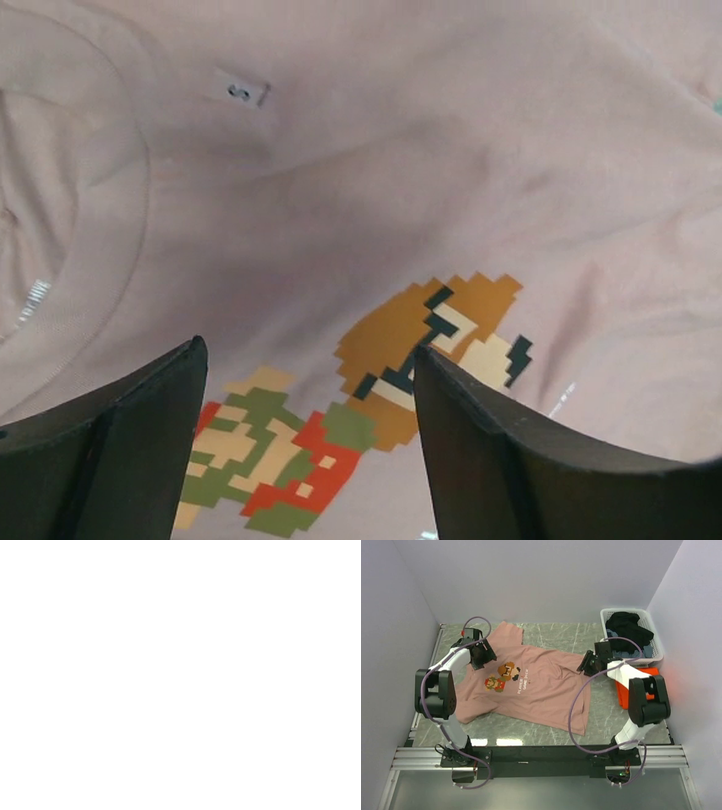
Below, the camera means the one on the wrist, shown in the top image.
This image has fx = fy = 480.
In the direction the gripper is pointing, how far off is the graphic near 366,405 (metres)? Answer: 0.027
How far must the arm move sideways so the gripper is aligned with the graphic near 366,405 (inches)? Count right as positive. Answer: +1.0
